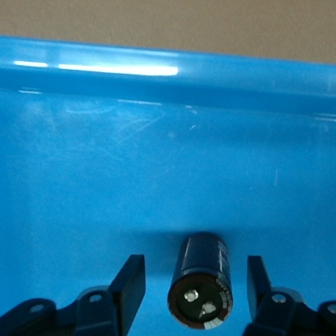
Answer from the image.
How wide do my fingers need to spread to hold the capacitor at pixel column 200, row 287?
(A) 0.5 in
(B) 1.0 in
(B) 1.0 in
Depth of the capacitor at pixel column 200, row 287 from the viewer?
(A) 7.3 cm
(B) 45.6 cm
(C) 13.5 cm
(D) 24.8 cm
(C) 13.5 cm
